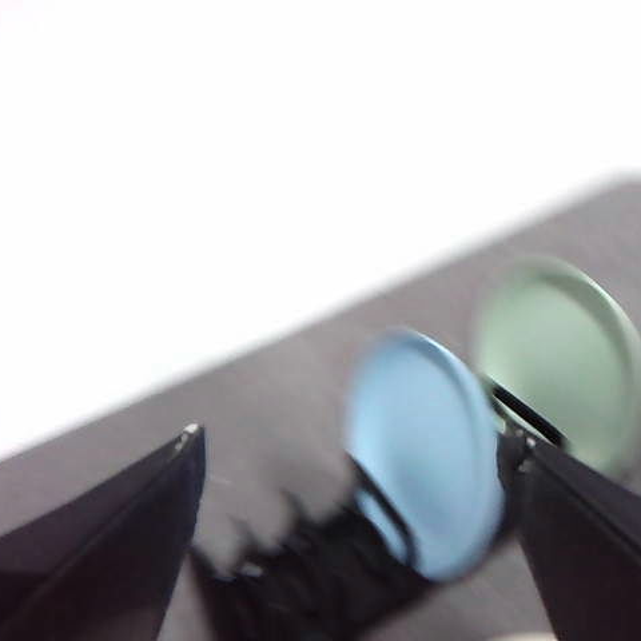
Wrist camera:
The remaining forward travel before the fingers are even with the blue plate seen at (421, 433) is 36.8 centimetres.
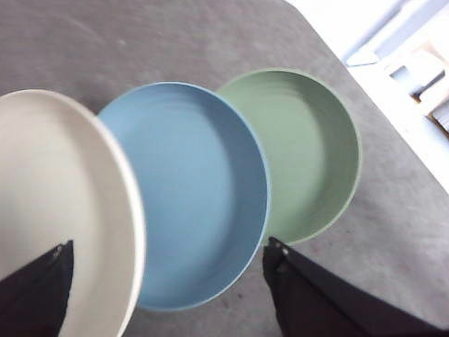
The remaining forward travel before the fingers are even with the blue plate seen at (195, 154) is 25.3 centimetres.
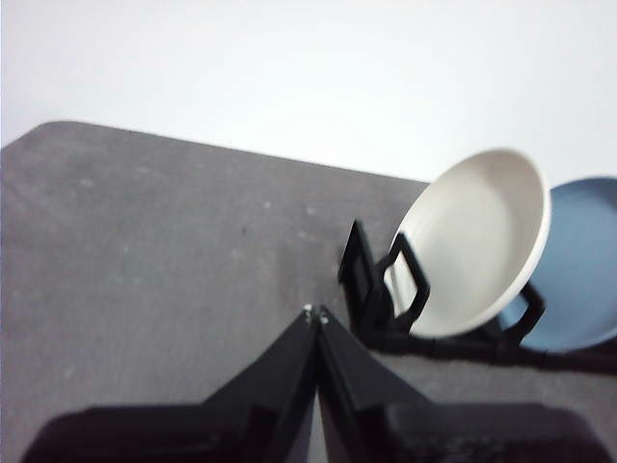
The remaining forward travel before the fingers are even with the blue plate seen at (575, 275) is 30.3 centimetres.
